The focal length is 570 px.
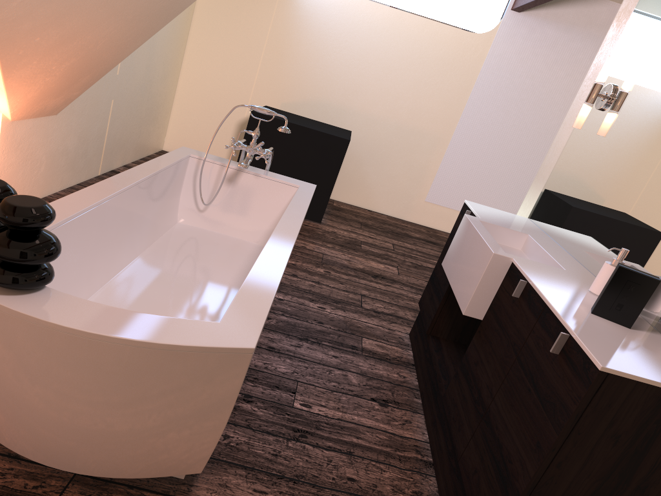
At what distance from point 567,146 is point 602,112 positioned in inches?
11.3

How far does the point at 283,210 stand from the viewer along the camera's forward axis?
3198 mm

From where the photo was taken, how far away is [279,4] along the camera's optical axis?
554cm

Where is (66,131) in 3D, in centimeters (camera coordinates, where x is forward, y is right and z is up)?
(378, -175, 92)

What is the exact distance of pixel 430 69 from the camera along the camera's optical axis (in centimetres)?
566

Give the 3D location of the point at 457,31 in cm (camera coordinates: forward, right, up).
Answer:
(554, 123, 231)

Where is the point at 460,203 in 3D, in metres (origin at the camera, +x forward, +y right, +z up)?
(6.11, 1.39, 0.72)

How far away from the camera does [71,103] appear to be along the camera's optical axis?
3.72 metres

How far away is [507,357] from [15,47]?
2235 mm

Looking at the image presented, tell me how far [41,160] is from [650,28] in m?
3.40

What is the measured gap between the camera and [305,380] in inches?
102

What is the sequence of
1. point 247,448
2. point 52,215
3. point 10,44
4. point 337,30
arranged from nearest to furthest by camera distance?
point 52,215 < point 247,448 < point 10,44 < point 337,30

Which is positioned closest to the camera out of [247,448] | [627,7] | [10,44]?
[247,448]

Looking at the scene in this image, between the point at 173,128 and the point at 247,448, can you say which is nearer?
the point at 247,448

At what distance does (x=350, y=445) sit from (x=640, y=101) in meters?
1.83

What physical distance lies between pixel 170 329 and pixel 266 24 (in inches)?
196

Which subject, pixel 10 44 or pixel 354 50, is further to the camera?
pixel 354 50

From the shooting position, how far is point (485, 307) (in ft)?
7.17

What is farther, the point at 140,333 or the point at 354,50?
the point at 354,50

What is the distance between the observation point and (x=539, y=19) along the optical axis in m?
5.46

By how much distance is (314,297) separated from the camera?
3499 millimetres

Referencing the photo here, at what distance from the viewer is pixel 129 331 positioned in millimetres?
1271

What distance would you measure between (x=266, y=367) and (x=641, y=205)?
5.43ft
